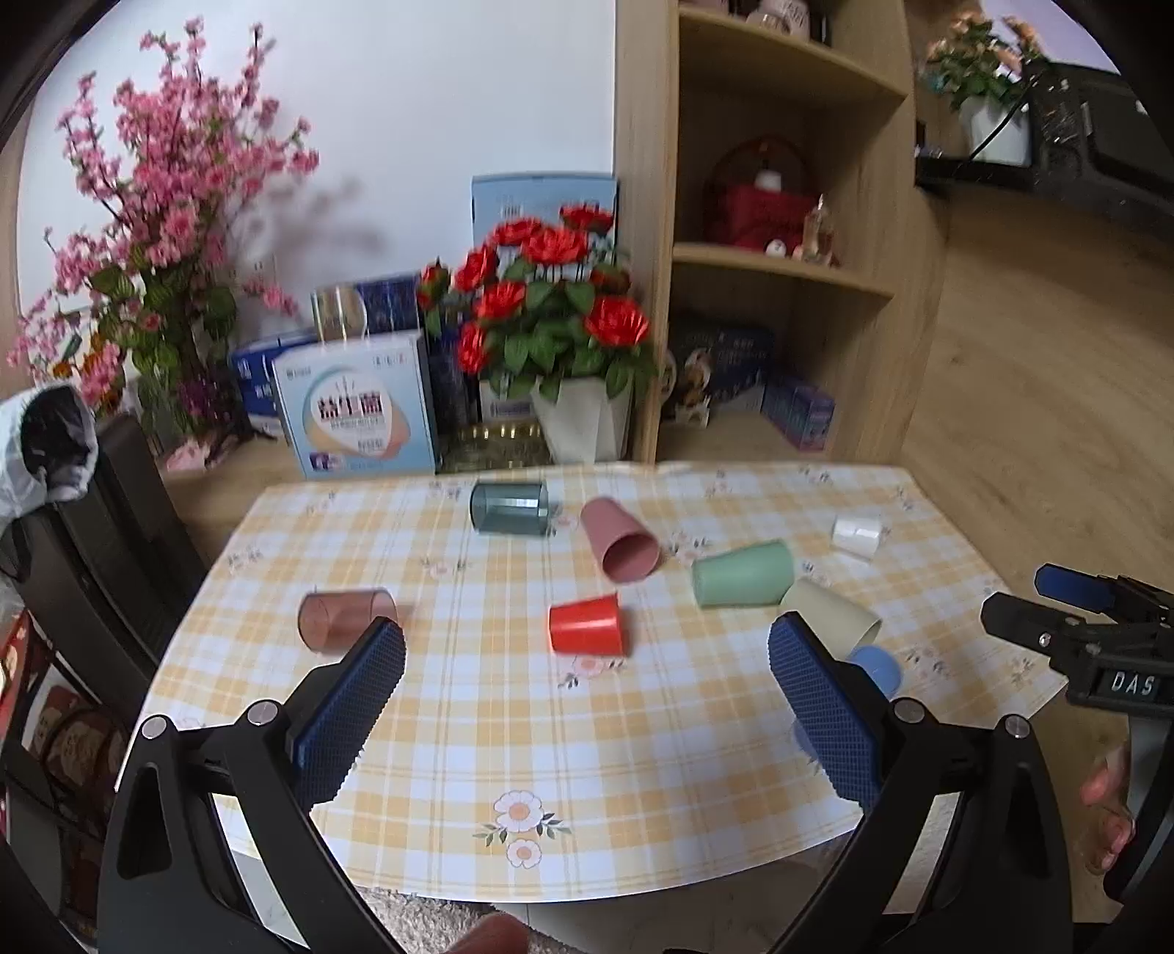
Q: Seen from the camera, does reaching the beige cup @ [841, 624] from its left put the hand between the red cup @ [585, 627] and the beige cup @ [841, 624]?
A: yes
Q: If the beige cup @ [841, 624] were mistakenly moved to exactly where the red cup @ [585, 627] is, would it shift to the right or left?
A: left
